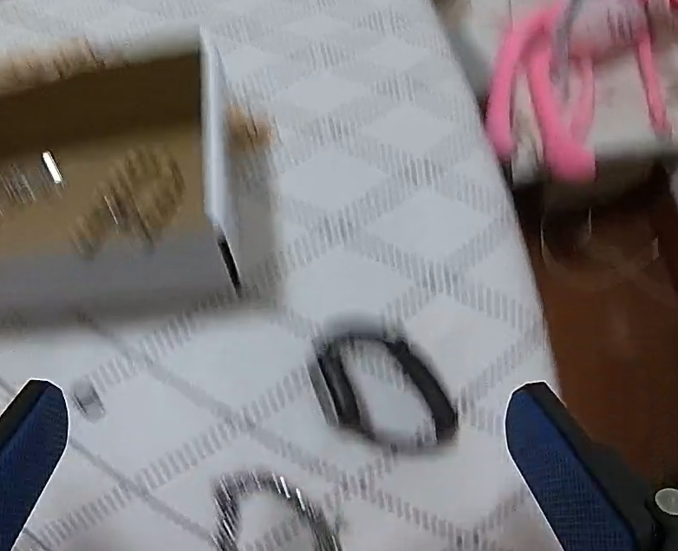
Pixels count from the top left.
Which is nearer to us in this shot, point (352, 69) or point (418, 472)?
Answer:
Point (418, 472)
Work out how far point (529, 312) is from point (298, 338). Use centimetres.
Answer:
12.4 centimetres
Do you think point (298, 338) or point (330, 107) is closer to the camera?
Answer:
Point (298, 338)
I'd like to know the distance between point (418, 472) and point (207, 466). Use centimetres.
Answer:
10.0 centimetres
i need the depth for point (529, 312)
Use centimetres.
Answer:
27.6 centimetres
What distance separates point (207, 466) from the camera (centimetres)?
Answer:
24.0 centimetres
please estimate depth for point (451, 468)
Use centimetres.
Answer:
24.4 centimetres
What distance is there between point (451, 468) and point (330, 107) (centimetres)?
Answer:
22.3 centimetres
